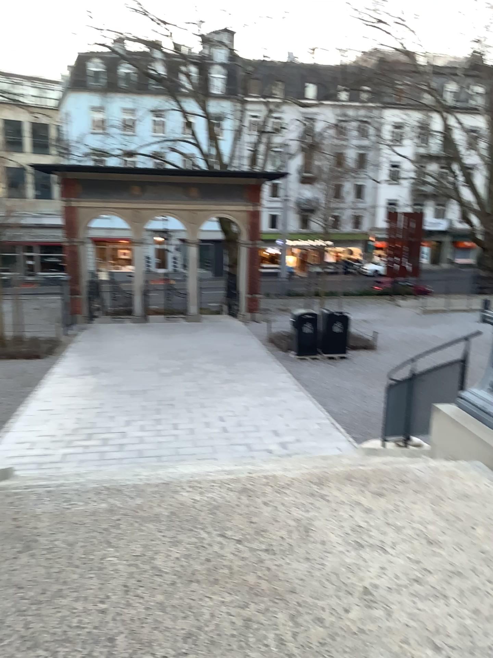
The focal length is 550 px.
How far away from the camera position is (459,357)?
4676 millimetres

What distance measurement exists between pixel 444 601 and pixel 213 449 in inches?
76.7

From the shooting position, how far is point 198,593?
7.60 ft

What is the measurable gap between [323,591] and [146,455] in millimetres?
1731

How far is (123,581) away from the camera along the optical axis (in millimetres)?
2383

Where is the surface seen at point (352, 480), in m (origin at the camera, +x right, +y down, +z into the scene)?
(0.65, 0.98, 3.35)

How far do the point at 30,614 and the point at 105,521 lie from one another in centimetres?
69

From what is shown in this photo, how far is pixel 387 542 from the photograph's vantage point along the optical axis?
2719mm

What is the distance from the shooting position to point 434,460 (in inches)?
146

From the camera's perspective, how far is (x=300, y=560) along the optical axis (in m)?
2.56

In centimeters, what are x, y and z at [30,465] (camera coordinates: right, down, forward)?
(-140, 93, 355)

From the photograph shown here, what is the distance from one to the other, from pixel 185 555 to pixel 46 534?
0.73 metres

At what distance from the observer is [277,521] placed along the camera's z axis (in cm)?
289

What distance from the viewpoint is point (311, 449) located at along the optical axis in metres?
4.08

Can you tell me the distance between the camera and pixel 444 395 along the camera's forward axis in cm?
453

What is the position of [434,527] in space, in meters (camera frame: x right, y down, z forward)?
(0.99, 1.08, 2.87)
